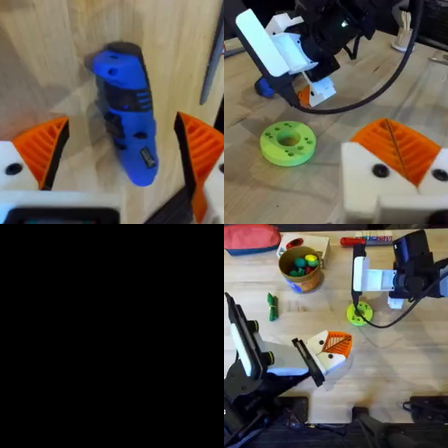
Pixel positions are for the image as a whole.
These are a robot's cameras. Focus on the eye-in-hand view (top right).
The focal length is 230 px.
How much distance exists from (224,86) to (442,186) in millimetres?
491

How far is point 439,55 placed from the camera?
810 mm

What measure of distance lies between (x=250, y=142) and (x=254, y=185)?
0.085 metres

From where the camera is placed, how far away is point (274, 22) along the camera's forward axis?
0.394 meters

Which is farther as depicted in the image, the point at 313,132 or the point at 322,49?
the point at 313,132

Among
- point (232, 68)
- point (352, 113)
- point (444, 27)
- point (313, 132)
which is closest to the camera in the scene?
point (313, 132)

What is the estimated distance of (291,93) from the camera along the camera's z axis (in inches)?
12.16

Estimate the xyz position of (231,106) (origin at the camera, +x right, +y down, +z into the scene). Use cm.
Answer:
(-20.5, -1.2, 43.9)

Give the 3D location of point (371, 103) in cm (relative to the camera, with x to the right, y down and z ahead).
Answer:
(7.9, -1.9, 51.3)

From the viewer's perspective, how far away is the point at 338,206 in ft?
0.999

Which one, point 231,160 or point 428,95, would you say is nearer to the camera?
point 231,160

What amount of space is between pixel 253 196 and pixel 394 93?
403 mm

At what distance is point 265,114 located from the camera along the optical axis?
43.3 centimetres

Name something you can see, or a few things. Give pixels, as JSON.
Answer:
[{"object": "screwdriver", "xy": [264, 87]}]

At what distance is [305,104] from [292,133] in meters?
0.095

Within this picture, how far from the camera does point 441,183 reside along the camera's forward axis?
0.355ft

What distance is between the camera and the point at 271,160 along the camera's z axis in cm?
33.9

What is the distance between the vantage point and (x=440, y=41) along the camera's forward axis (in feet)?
5.474
